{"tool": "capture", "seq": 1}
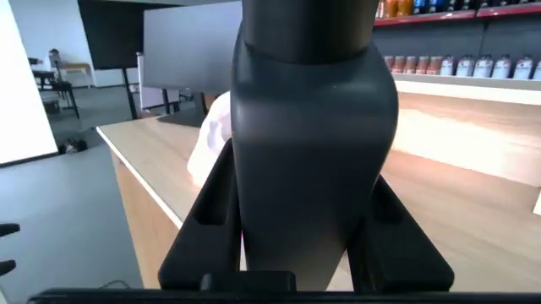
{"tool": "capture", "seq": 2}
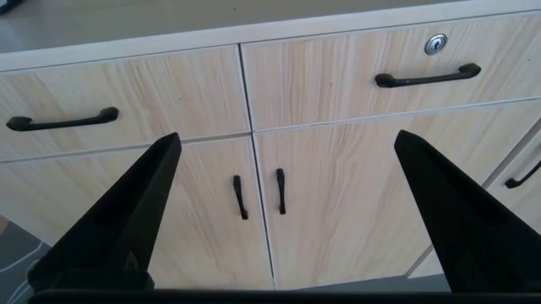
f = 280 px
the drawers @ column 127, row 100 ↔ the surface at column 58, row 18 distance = 0.136m
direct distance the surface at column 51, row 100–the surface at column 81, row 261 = 0.338m
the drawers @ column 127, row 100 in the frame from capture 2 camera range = 0.332m
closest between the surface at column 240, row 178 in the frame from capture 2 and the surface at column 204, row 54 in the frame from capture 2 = The surface at column 204, row 54 in the frame from capture 2
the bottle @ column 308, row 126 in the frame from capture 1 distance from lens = 0.056m
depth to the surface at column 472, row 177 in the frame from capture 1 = 0.515m
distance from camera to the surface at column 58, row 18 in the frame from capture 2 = 0.338m
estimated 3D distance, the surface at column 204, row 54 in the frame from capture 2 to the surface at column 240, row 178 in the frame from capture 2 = 0.250m
